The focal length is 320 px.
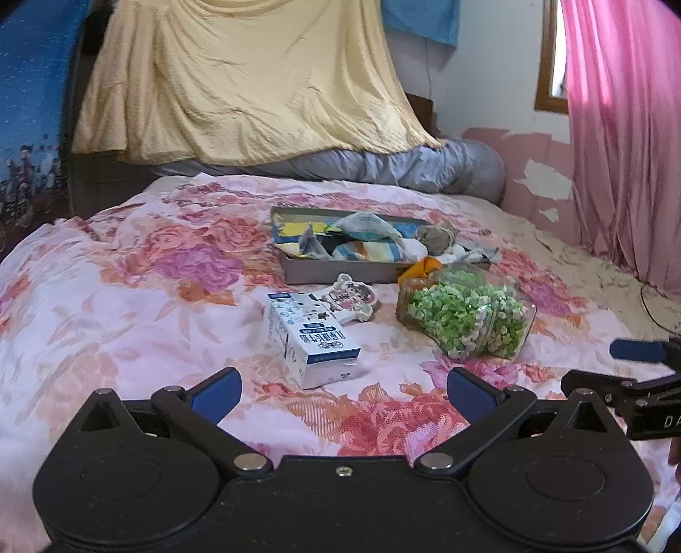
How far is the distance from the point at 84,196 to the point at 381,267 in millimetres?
1447

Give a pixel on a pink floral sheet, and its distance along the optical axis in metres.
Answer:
(128, 306), 0.221 metres

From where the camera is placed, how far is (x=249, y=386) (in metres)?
0.24

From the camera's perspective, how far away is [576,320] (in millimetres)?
440

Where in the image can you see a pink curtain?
(626, 128)

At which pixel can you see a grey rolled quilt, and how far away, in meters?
[404,170], 1.266 meters

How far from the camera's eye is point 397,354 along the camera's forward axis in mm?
323

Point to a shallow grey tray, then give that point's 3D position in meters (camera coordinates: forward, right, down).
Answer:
(298, 272), at (0.414, -0.060, -0.027)

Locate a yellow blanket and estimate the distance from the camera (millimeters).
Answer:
[247, 81], 1118 millimeters

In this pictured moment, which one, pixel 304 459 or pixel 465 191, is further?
pixel 465 191

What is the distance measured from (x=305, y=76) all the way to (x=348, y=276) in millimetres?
1282

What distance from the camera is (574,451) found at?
0.05 m

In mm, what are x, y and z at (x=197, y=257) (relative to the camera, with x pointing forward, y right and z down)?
(398, -199, -48)

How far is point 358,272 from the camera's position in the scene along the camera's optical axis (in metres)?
0.44

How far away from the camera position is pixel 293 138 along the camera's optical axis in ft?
3.63

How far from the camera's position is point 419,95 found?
5.808 feet

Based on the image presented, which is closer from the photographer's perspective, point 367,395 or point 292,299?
point 367,395

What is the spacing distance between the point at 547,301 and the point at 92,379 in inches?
25.15

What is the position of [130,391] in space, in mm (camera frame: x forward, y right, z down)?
(149, -125, 57)

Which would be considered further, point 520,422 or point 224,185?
point 224,185

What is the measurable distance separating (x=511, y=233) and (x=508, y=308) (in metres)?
0.70

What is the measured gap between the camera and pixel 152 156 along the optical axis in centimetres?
96.0
